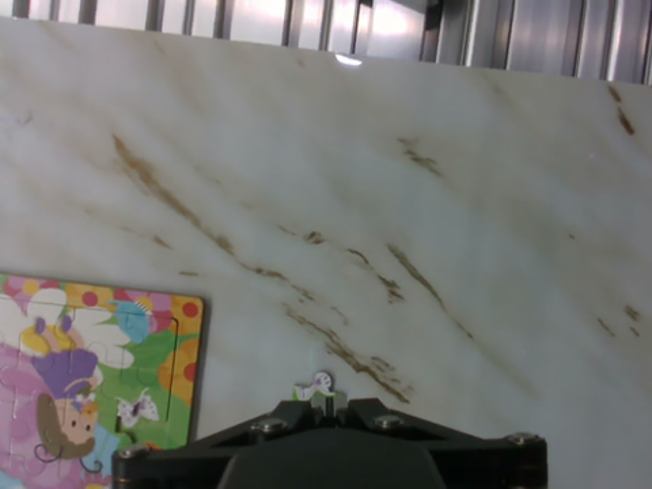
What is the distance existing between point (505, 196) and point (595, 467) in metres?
0.163

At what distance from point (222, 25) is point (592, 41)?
0.212m

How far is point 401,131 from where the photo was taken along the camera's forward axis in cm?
34.9

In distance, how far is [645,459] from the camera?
1.138 feet

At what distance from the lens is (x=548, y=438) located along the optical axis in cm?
35.0

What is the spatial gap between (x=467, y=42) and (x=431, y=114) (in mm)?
46

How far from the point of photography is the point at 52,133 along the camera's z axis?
36.3cm

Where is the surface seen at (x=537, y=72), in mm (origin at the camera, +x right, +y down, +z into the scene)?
(120, -98, 346)

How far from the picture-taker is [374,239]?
13.87 inches

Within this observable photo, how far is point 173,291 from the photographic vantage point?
36.1 centimetres

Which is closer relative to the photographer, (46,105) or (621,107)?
(621,107)

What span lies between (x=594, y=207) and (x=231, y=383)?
0.758ft

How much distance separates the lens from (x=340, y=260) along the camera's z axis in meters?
0.354

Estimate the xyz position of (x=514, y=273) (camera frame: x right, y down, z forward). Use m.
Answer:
(0.107, 0.017, 0.348)

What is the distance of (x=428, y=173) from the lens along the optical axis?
1.144ft

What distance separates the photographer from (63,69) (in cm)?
36.1

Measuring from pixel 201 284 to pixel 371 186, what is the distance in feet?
0.375

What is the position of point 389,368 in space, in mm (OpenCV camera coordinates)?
(37, 72, 355)

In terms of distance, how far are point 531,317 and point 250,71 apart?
0.702 ft
